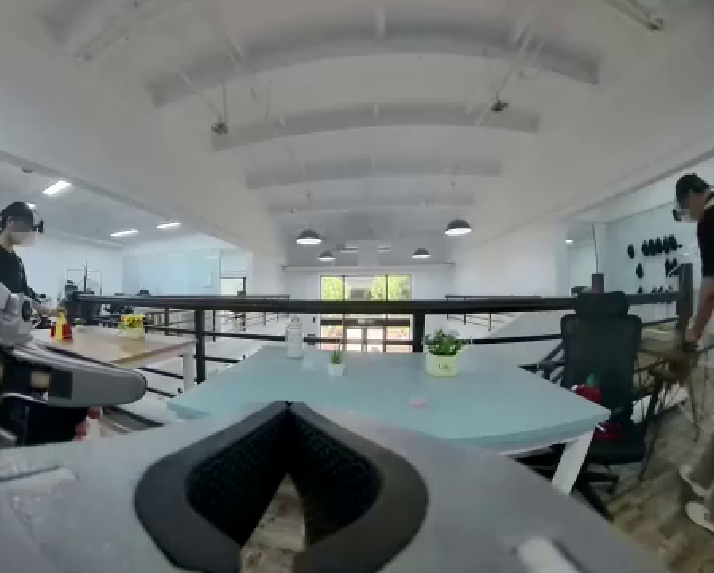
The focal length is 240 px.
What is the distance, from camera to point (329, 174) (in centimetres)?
468.7

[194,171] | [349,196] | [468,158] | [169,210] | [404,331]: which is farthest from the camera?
[404,331]

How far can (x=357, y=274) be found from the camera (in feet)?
23.20

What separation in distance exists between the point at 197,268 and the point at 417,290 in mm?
6062

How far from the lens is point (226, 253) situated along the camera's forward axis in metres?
5.55

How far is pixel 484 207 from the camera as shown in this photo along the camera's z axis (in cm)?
546.1

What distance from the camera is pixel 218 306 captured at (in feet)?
4.60

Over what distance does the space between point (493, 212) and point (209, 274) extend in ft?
22.70

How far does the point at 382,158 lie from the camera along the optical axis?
449.1 cm

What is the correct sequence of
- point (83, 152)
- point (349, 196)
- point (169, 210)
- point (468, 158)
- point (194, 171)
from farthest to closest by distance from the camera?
point (349, 196) > point (468, 158) > point (194, 171) > point (169, 210) > point (83, 152)

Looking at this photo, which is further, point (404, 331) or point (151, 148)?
point (404, 331)

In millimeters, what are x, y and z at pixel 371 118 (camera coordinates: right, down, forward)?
(344, -2612, 3422)

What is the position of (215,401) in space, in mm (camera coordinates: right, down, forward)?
(-377, 330, 553)

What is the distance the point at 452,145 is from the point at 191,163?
455.5cm

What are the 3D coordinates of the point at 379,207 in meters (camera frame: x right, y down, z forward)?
(0.578, -1.883, 5.785)

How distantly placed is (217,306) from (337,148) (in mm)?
3834

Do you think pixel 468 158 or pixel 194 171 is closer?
pixel 194 171

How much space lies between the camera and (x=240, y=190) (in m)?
4.57

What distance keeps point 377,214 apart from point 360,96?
3.42m

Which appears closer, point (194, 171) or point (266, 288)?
point (194, 171)

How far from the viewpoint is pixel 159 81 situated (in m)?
1.76

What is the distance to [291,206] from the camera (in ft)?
18.50

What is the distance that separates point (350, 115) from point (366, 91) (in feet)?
1.80
